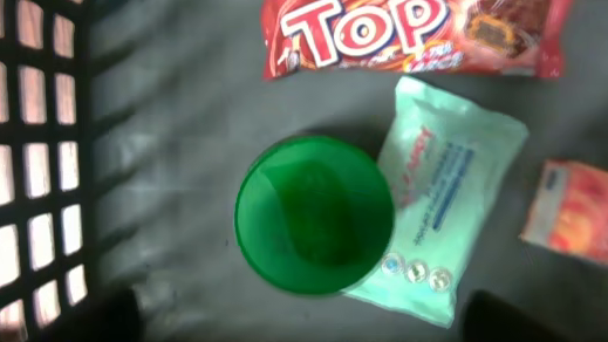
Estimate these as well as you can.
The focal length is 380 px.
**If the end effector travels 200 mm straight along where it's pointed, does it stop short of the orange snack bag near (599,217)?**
No.

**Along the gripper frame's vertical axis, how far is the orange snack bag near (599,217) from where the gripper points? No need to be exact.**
Down by 42 mm.

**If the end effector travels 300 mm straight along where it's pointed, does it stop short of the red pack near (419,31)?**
No.

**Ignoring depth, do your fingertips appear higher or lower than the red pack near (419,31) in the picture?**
Lower.

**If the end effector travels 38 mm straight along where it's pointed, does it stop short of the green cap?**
Yes.

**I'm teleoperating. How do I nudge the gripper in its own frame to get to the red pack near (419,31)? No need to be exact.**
Right by 67 mm, then up by 52 mm, then forward by 151 mm.

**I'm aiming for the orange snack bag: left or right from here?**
Right.

